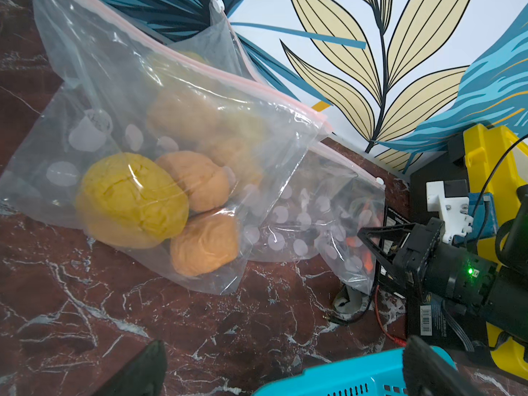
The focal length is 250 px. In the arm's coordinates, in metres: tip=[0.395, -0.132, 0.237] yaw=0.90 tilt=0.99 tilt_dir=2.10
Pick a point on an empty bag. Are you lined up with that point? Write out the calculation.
Empty bag: at (314, 210)
Where the gripper would land if it went straight down: (188, 333)
Offset right in the picture ≈ 0.169 m
Offset up in the picture ≈ 0.168 m
Picture right, in the arm's axes = (cos(yaw), sin(yaw)) = (cos(0.90), sin(0.90)) = (0.622, 0.783)
Picture up, in the arm's axes = (-sin(yaw), cos(yaw)) = (-0.783, 0.622)
Move = offset right × picture right + offset up × picture up = 0.169 × (0.622, 0.783) + 0.168 × (-0.783, 0.622) = (-0.026, 0.237) m
Target = tip + move = (0.395, -0.132) + (-0.026, 0.237) = (0.369, 0.105) m
Distance to move = √((-0.026)² + 0.237²) = 0.238 m
Lined up (within 0.02 m)? 0.238 ≥ 0.02, so no
